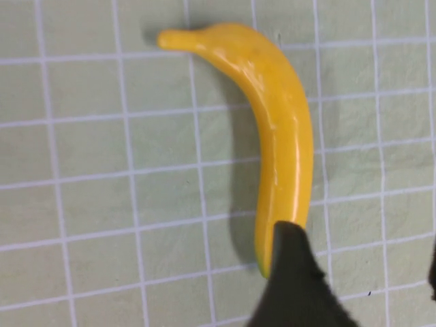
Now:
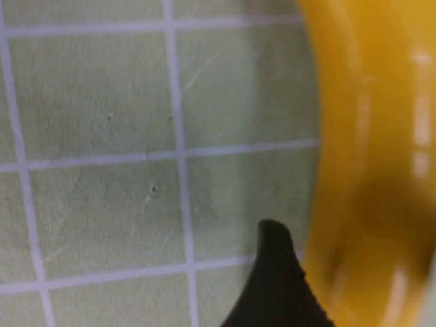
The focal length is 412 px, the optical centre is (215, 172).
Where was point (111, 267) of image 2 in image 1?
[169, 219]
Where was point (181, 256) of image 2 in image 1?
[201, 214]
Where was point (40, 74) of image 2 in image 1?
[139, 133]
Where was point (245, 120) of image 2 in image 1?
[227, 149]
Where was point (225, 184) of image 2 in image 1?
[219, 178]
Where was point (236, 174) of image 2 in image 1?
[224, 173]
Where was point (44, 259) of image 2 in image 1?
[139, 216]
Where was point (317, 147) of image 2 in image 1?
[260, 160]
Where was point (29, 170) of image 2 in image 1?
[134, 174]
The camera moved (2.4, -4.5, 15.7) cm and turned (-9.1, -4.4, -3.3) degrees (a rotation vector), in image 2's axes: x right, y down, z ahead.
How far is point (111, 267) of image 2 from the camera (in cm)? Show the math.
Match in image 1: (169, 219)
Lens distortion: small
Without the rotation = (169, 219) rotated by (9.1, 4.4, 3.3) degrees = (200, 151)
Shift in y = 151 - 267 = -116 px
Pixels from centre = 151 - 172 = -21 px
Depth = (focal length · move down - pixels from centre · move ahead) / shift = (412 · (-4.5) - (-21) · 15.7) / (-116) = (-1854 - (-329.7)) / (-116) = -1524.3 / (-116) = 13.1 cm
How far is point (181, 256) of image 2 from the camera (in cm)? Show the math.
Match in image 1: (201, 214)
Lens distortion: small
Without the rotation = (201, 214) rotated by (9.1, 4.4, 3.3) degrees = (232, 148)
Shift in y = 148 - 256 = -108 px
Pixels from centre = 148 - 172 = -24 px
Depth = (focal length · move down - pixels from centre · move ahead) / shift = (412 · (-4.5) - (-24) · 15.7) / (-108) = (-1854 - (-376.8)) / (-108) = -1477.2 / (-108) = 13.7 cm
